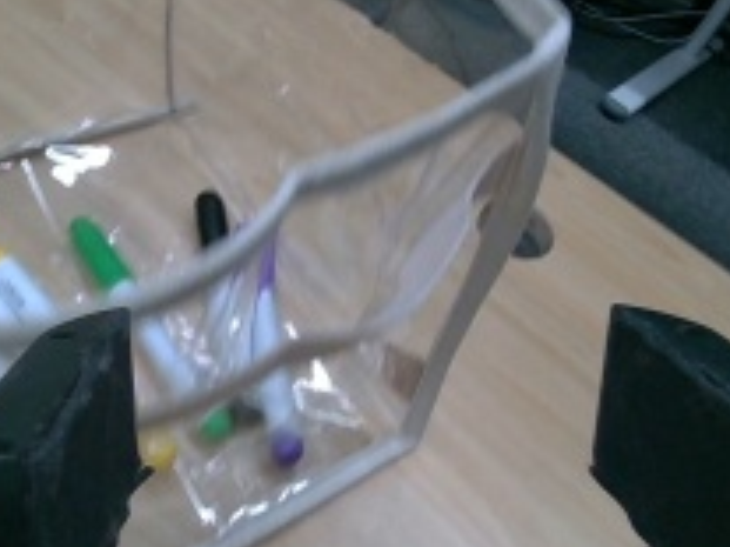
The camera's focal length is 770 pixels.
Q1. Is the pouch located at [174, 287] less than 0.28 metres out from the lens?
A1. Yes.

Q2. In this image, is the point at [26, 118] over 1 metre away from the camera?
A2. No.

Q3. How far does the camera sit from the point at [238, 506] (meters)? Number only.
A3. 0.32

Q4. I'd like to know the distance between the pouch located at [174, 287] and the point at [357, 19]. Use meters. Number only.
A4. 0.47

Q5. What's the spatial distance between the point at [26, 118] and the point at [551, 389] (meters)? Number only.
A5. 0.32

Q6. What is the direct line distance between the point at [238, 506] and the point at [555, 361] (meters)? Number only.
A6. 0.19

